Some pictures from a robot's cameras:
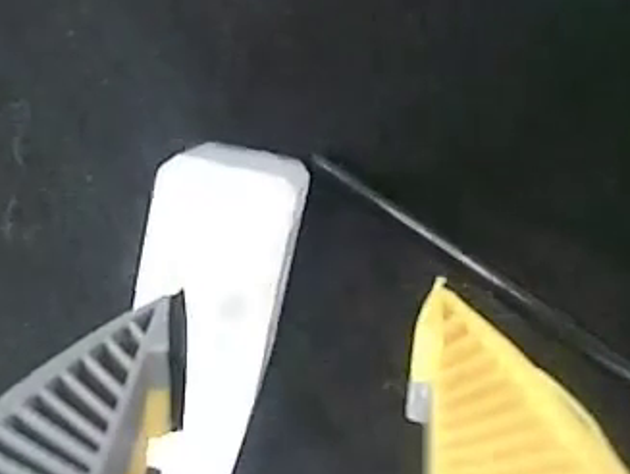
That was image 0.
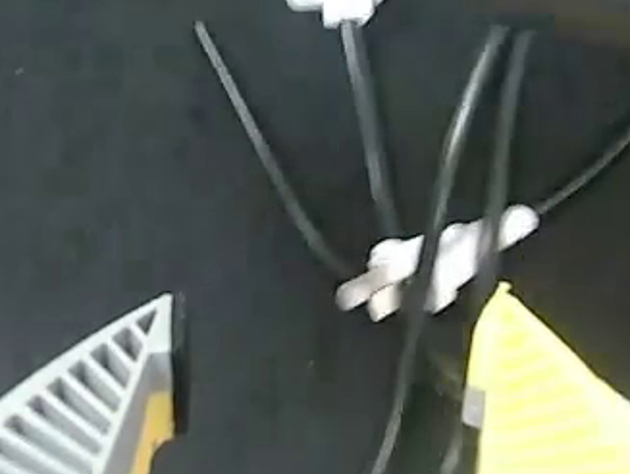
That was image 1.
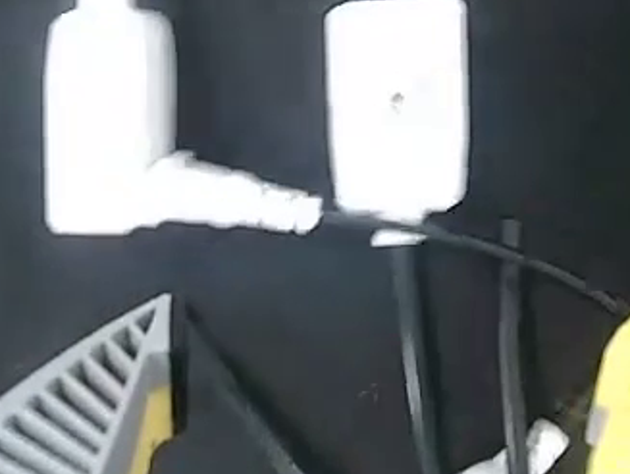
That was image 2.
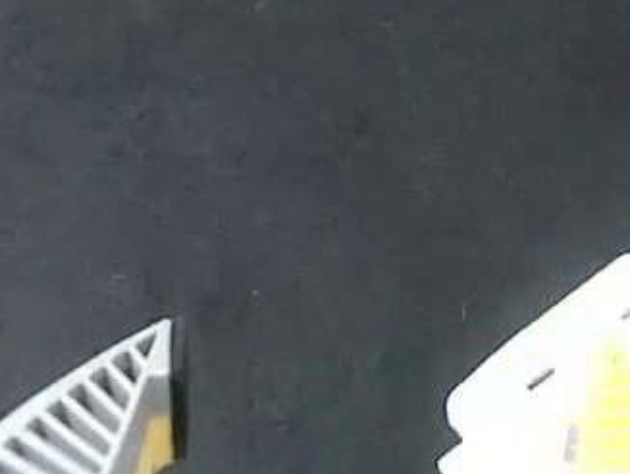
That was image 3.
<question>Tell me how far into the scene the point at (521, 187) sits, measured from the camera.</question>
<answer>8 inches</answer>
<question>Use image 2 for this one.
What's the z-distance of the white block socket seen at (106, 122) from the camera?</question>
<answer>8 inches</answer>
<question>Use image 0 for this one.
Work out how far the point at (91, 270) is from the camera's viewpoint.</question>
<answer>6 inches</answer>
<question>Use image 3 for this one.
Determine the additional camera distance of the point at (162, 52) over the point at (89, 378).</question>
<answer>4 inches</answer>
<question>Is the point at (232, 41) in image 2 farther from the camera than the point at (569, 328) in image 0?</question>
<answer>Yes</answer>
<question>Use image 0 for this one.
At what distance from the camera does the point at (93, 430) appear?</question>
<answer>4 inches</answer>
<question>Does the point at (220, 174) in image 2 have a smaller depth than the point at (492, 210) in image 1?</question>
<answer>Yes</answer>
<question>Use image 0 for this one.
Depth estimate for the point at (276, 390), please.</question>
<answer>6 inches</answer>
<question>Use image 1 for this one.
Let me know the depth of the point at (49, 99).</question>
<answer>9 inches</answer>
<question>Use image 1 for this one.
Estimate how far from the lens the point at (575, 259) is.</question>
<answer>10 inches</answer>
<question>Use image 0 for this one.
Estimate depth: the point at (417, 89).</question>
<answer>6 inches</answer>
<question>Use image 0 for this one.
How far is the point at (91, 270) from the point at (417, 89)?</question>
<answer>3 inches</answer>
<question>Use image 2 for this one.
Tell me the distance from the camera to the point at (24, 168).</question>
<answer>9 inches</answer>
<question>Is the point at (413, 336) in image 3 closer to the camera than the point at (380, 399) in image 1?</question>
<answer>Yes</answer>
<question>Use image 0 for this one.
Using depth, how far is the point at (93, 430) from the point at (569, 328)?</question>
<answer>3 inches</answer>
